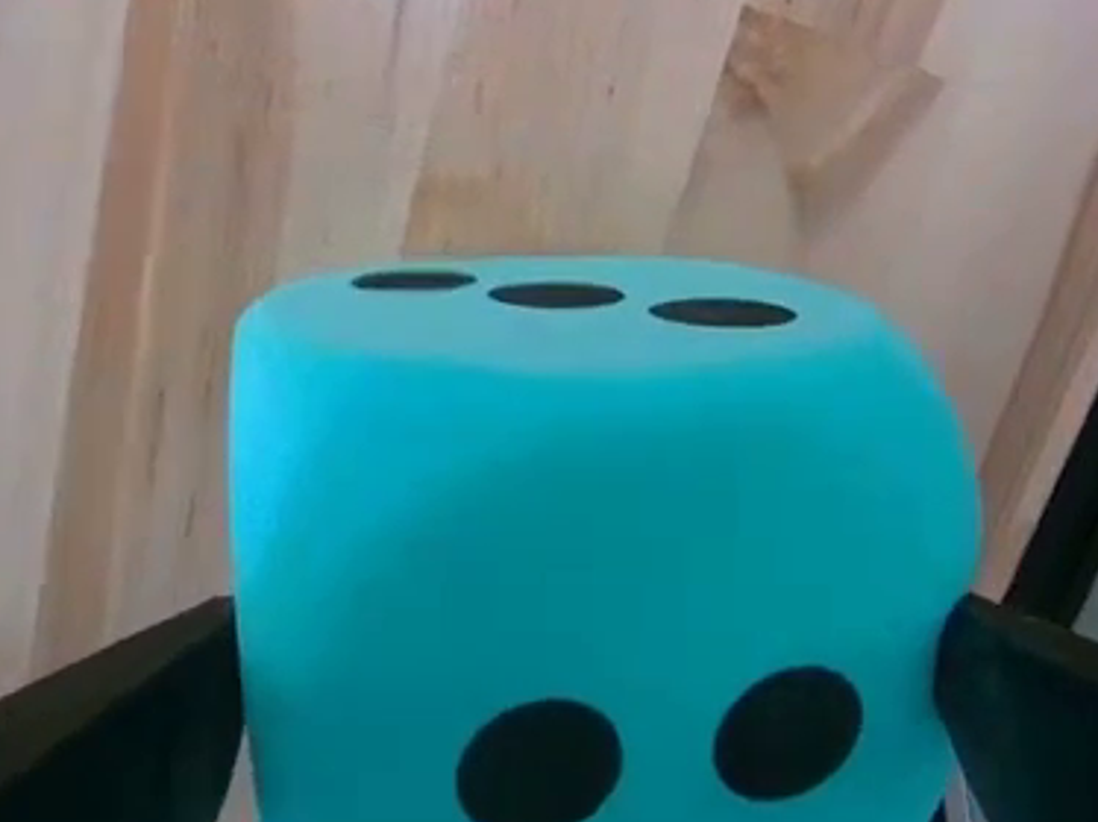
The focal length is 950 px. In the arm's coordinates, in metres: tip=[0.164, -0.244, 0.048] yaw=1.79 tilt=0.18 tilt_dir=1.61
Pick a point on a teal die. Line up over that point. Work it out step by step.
Teal die: at (573, 485)
Where the gripper would land: (595, 628)
Offset right in the image ≈ -0.008 m
Offset up in the image ≈ 0.026 m
Image right, in the arm's axes = (cos(yaw), sin(yaw)) = (cos(1.79), sin(1.79)) = (-0.217, 0.976)
Image up, in the arm's axes = (-sin(yaw), cos(yaw)) = (-0.976, -0.217)
Move = offset right × image right + offset up × image up = -0.008 × (-0.217, 0.976) + 0.026 × (-0.976, -0.217) = (-0.024, -0.013) m
New position = tip + move = (0.164, -0.244) + (-0.024, -0.013) = (0.140, -0.257) m
Length of the move = √((-0.024)² + (-0.013)²) = 0.027 m
Lined up before the move (within 0.02 m)? 0.027 ≥ 0.02, so no
